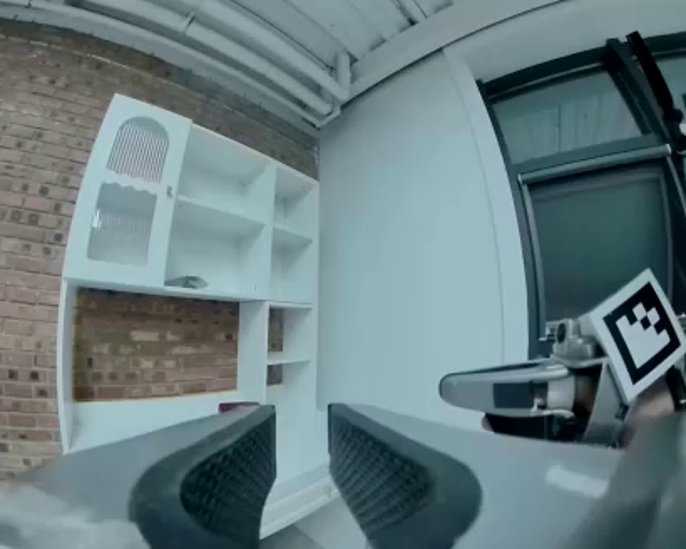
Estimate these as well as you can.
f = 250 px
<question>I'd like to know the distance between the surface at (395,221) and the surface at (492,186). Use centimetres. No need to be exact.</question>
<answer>About 48 cm.</answer>
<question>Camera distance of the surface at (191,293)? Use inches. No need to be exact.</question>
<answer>About 30 in.</answer>
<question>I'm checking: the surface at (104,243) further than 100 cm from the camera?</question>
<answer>No.</answer>
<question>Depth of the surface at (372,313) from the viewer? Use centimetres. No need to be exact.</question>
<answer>About 130 cm.</answer>
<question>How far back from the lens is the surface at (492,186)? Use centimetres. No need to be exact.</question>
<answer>About 101 cm.</answer>
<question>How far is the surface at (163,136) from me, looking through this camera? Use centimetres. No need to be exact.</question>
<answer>About 67 cm.</answer>
